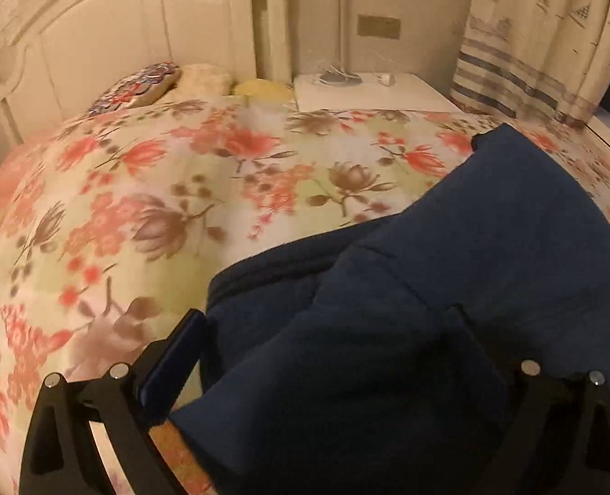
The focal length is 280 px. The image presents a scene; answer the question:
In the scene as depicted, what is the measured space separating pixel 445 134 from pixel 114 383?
424 millimetres

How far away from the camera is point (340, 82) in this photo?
0.835 metres

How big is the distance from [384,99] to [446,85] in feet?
1.672

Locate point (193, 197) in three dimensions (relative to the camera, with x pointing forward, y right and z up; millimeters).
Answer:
(234, -100, 43)

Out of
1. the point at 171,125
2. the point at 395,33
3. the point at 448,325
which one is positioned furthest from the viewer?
the point at 395,33

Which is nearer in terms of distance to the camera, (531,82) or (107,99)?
(531,82)

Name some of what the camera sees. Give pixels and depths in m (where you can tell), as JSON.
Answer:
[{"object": "white headboard", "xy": [119, 24]}, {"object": "curtain", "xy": [552, 24]}, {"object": "navy blue garment", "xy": [484, 252], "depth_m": 0.118}, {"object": "white nightstand", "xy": [370, 92], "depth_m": 0.787}, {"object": "floral bed cover", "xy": [165, 206], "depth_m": 0.214}]

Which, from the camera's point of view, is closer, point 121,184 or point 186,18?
point 121,184

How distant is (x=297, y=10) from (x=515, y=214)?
103.9 centimetres

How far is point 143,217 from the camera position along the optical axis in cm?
20.0

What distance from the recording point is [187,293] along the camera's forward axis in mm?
183

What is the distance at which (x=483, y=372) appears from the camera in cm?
7.2

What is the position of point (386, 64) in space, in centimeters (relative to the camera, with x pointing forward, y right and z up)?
(91.5, 31.6, 72.9)

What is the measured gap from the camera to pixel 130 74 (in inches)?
27.63

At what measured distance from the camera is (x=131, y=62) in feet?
2.430

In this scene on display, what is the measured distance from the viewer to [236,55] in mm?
817

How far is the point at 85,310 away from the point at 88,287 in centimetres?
1.8

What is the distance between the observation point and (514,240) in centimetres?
11.3
